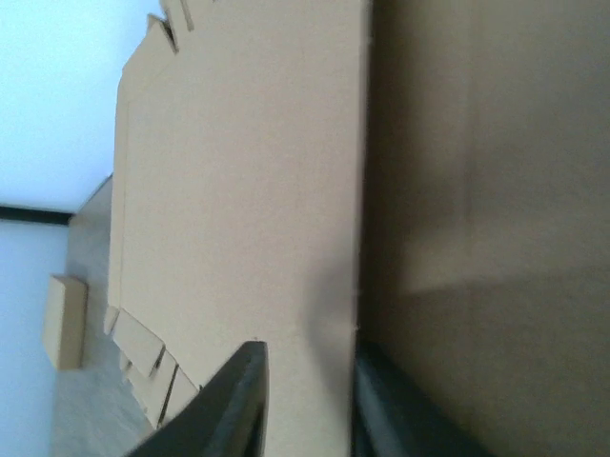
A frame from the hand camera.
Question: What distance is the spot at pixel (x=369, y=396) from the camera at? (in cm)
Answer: 6.9 cm.

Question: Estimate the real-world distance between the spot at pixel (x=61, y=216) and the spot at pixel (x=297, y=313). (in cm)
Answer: 88.9 cm.

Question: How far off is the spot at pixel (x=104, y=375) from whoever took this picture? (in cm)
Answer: 46.7 cm.

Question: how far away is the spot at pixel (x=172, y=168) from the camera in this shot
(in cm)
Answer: 25.0 cm.

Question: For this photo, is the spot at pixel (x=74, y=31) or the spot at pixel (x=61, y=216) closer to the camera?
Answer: The spot at pixel (x=74, y=31).

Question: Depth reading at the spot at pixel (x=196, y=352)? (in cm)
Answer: 20.3 cm.

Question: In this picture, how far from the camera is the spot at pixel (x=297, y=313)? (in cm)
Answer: 13.9 cm.

